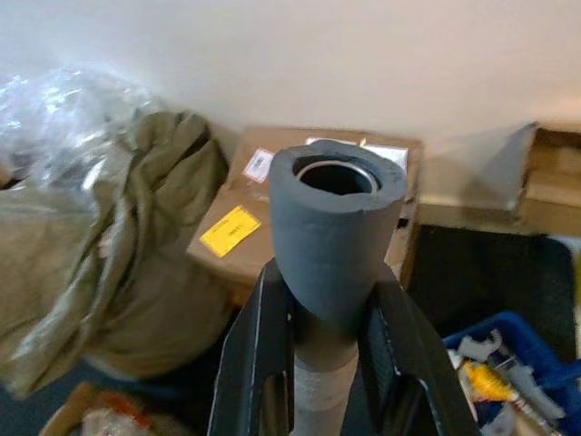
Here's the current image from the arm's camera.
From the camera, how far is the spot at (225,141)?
83.8cm.

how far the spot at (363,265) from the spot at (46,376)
74.1cm.

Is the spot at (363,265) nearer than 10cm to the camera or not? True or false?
True.

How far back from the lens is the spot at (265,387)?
6.2cm.

